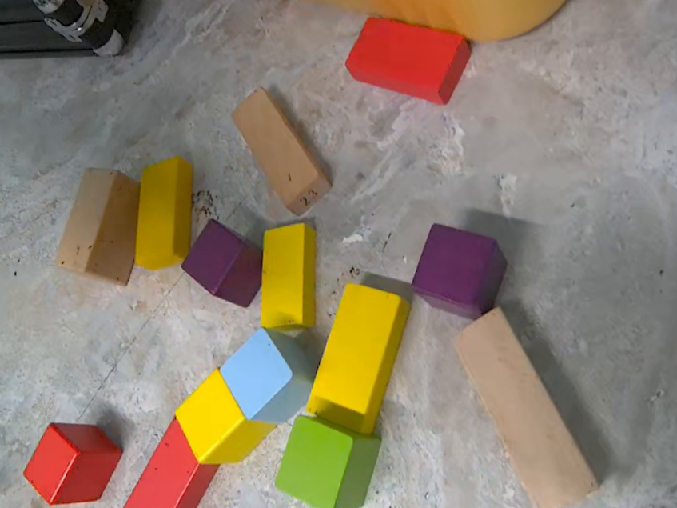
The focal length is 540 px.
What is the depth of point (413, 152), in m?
0.280
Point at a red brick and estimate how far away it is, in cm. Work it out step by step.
Pixel: (409, 59)
Edge pixels: (398, 92), (417, 26)
Size in the image = √((417 - 398)² + (92 - 26)²) = 69 px
Real size ≈ 3.4 cm
Distance from the camera = focal length × real size / size in the image = 540 × 3.4 / 69 = 26.6 cm
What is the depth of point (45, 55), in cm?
40.9
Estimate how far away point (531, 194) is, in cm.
25.1
